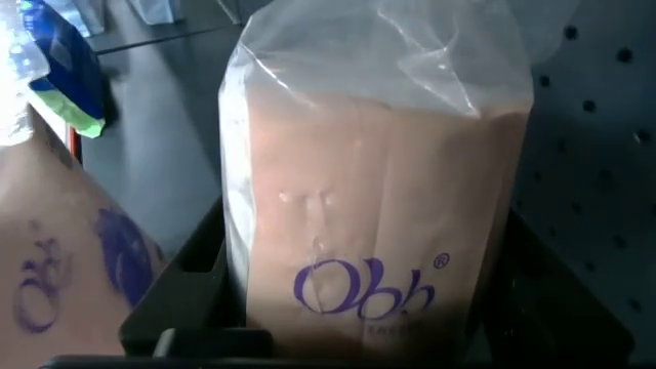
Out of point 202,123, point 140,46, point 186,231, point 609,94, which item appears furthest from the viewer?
point 140,46

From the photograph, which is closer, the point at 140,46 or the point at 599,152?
the point at 599,152

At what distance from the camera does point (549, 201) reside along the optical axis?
0.201m

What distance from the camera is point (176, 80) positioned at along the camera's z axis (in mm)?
544

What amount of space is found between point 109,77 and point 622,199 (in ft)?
2.131

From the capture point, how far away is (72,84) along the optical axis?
0.409m

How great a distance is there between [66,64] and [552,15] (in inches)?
19.52

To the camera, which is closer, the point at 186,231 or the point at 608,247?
the point at 608,247

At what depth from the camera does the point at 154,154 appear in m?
0.426

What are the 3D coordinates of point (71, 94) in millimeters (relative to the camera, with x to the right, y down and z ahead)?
(-303, -108, 404)

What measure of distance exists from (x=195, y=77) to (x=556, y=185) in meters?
0.523

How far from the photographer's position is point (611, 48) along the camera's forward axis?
0.498 ft

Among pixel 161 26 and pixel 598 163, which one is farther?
pixel 161 26

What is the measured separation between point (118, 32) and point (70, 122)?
30.4 cm

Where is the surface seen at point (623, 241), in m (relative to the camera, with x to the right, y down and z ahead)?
(0.152, 0.029, 0.172)

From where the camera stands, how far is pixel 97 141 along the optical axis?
1.447 feet

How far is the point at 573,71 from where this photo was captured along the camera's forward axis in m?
0.169

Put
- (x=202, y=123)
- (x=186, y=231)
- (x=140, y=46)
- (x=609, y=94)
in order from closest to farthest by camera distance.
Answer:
(x=609, y=94), (x=186, y=231), (x=202, y=123), (x=140, y=46)

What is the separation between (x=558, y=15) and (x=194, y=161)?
0.376 m

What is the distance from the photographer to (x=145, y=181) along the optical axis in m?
0.395

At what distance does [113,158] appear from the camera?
421 millimetres

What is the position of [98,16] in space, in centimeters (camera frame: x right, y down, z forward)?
(-40.2, -29.9, 60.3)

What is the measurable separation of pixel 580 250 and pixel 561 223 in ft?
0.057
